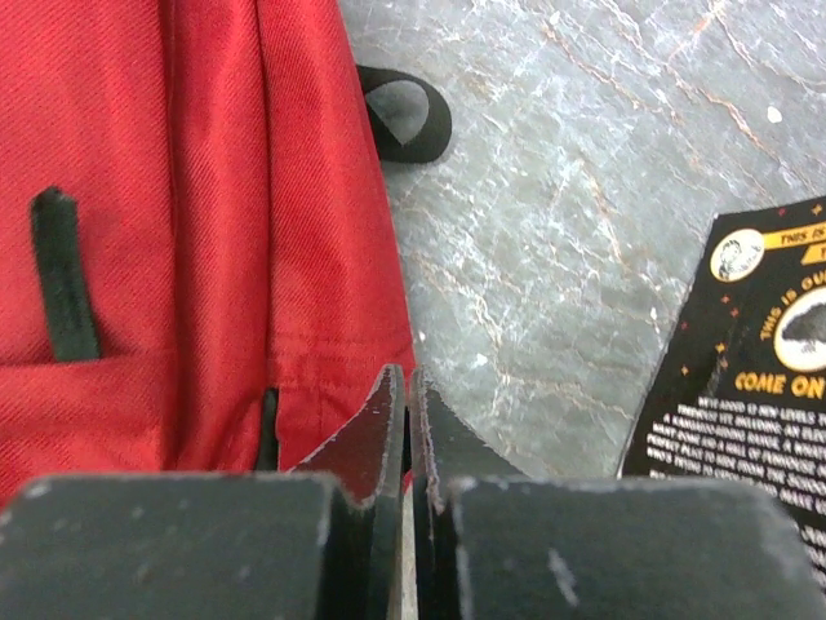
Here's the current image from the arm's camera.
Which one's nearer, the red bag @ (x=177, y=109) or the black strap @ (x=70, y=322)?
The black strap is nearer the lens.
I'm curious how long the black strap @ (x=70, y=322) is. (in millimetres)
It comes to about 44 millimetres.
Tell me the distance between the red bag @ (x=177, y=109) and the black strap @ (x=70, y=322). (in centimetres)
Approximately 7.0 centimetres.
